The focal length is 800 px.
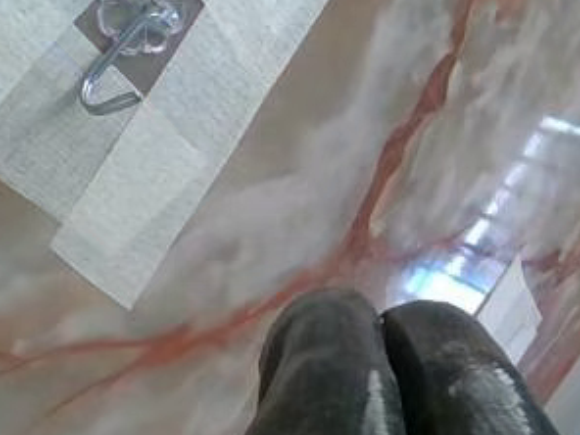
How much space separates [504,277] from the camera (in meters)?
0.43

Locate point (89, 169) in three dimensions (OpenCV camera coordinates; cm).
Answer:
(-4.4, -1.0, 17.7)

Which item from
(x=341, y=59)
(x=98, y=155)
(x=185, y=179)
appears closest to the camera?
(x=98, y=155)

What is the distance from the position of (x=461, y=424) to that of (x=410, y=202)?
0.24m

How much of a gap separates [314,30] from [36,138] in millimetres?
82

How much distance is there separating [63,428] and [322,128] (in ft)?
0.36

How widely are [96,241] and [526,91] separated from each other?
0.21m

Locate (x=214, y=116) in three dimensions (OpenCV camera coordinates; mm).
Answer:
(-19, -25, 197)

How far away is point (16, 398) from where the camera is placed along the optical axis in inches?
7.59

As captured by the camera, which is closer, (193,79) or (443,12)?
(193,79)

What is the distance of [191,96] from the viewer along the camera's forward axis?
188 mm

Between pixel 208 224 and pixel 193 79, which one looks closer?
pixel 193 79

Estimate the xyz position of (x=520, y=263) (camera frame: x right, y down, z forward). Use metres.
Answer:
(0.129, 0.026, 0.440)

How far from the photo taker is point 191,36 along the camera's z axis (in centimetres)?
18.0

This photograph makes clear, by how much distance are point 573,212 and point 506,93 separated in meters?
0.17

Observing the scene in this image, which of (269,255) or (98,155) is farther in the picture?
(269,255)

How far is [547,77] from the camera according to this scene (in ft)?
1.11

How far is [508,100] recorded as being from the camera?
323mm

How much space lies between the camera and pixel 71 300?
0.19 meters

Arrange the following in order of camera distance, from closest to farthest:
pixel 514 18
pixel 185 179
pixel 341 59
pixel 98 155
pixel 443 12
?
1. pixel 98 155
2. pixel 185 179
3. pixel 341 59
4. pixel 443 12
5. pixel 514 18

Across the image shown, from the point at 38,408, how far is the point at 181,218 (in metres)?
0.06

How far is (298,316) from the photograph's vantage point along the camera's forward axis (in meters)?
0.09

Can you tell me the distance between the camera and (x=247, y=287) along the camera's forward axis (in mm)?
243
